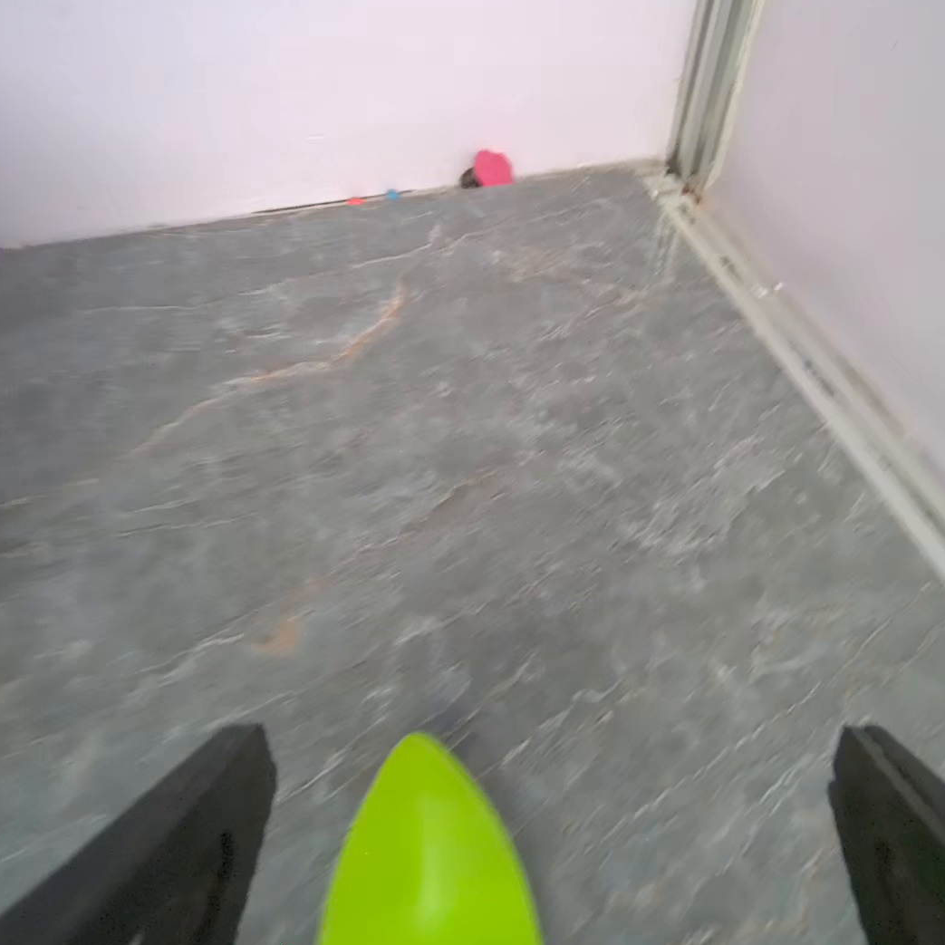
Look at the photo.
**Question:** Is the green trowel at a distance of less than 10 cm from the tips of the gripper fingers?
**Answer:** No

